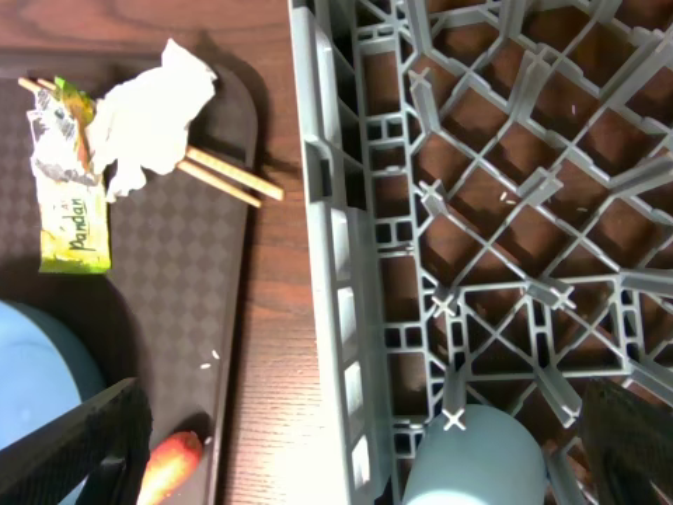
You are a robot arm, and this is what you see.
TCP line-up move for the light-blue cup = right 5 centimeters and down 11 centimeters
